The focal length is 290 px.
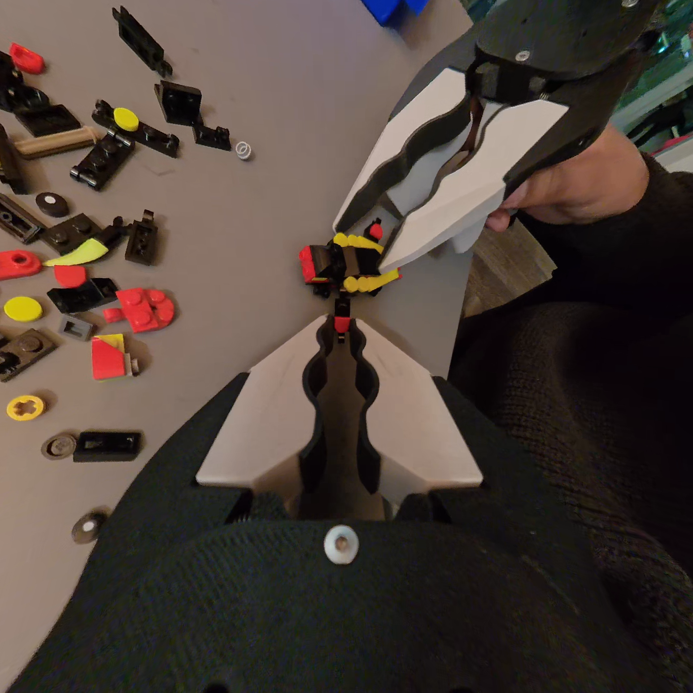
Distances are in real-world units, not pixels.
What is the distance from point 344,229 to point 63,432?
5.83 inches

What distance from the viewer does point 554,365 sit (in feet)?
0.639

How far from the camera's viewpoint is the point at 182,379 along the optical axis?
11.6cm

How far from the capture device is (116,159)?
0.115m

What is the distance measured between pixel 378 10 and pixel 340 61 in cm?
8.7

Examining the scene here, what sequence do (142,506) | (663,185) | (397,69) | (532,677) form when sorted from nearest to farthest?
(532,677) → (142,506) → (663,185) → (397,69)

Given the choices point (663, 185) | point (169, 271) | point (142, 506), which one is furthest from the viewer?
point (663, 185)

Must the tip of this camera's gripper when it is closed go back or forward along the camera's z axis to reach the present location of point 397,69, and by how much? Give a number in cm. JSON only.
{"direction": "forward", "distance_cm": 10.2}

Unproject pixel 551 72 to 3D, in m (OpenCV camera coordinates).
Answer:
(0.091, -0.121, 0.129)

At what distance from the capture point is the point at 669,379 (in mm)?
176

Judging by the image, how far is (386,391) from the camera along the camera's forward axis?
0.089 m

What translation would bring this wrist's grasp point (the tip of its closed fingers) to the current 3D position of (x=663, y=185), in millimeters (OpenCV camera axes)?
(241, -108, 68)

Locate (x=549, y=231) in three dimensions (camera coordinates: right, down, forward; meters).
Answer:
(0.191, -0.108, 0.274)

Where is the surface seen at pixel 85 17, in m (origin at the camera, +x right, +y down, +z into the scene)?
(-0.109, -0.138, 0.122)

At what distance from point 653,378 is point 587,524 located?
0.113 metres

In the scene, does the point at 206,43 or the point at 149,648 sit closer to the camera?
the point at 149,648

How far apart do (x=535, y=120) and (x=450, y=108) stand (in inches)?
1.62

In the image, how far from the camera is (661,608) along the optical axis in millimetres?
113

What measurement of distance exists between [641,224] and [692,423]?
171mm

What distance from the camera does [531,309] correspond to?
25.6cm

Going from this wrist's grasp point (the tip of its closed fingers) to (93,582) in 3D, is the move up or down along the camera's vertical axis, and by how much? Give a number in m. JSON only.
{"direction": "down", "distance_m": 0.054}

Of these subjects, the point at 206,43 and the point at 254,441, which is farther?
the point at 206,43

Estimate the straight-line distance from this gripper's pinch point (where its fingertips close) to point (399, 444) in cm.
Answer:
9.0

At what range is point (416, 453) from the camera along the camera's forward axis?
0.070 m

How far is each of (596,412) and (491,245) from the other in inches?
75.83

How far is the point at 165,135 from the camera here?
0.419ft

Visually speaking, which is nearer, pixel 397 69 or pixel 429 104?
pixel 429 104
